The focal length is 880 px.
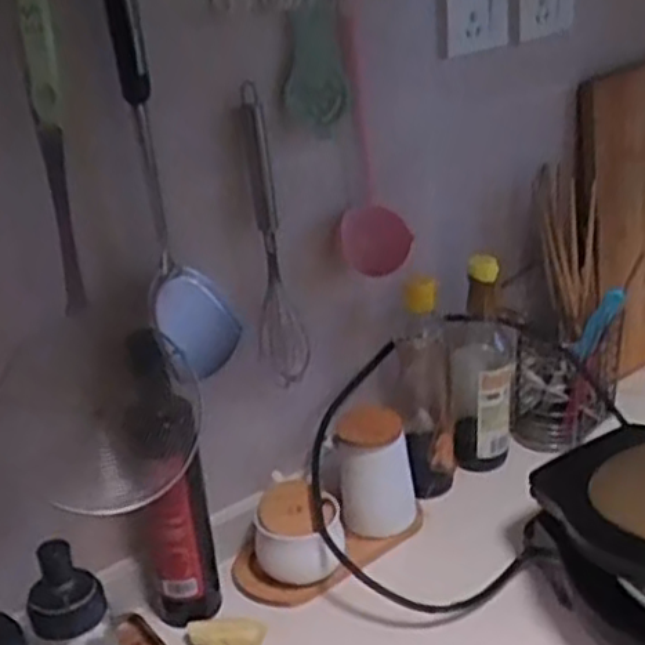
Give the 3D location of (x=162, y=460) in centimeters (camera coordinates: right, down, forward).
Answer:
(-13.2, 11.4, 72.8)

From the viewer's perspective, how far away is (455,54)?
0.860 meters

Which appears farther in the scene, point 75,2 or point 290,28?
point 290,28

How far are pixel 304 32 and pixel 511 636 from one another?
548 millimetres

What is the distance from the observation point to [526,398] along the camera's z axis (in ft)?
3.386

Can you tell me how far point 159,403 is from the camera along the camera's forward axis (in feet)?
2.382

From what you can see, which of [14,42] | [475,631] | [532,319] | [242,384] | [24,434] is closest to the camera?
[14,42]

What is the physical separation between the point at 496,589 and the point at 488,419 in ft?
0.685

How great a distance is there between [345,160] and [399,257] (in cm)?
10.4

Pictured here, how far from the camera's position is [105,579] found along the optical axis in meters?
0.822

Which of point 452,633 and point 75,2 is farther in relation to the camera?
point 452,633

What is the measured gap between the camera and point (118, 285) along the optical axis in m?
0.705

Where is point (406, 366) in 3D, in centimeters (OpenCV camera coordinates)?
(8.8, 4.6, 92.4)

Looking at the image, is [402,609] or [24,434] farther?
[402,609]

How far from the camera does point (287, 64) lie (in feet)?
2.478

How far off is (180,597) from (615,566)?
380mm

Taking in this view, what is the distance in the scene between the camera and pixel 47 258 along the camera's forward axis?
67.2 centimetres

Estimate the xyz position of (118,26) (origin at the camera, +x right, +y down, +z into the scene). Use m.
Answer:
(-0.145, -0.209, 0.637)

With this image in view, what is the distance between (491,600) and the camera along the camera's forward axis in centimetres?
79.7

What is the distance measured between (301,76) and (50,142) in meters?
0.240

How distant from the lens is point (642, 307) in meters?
1.176

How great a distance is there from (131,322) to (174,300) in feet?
0.144

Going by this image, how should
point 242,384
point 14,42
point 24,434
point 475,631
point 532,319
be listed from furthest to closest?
point 532,319, point 242,384, point 475,631, point 24,434, point 14,42
